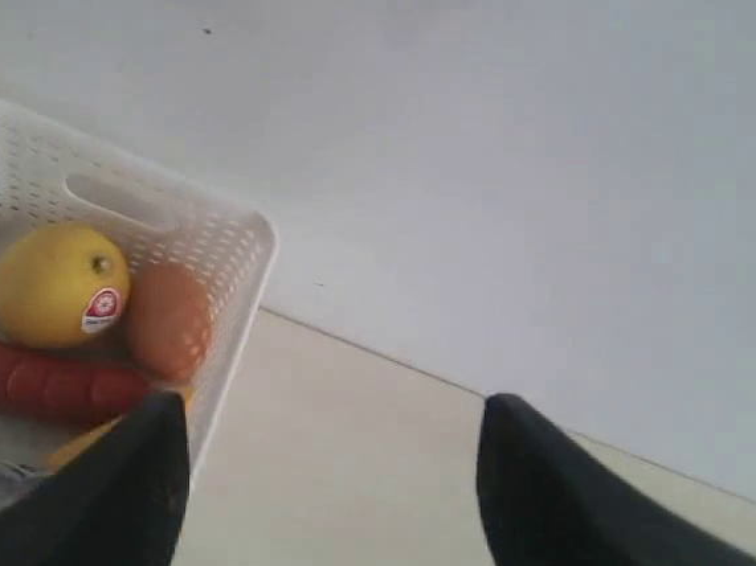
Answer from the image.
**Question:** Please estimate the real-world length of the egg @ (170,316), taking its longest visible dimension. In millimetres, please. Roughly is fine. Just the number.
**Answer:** 59

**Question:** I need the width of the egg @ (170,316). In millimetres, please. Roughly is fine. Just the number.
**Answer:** 39

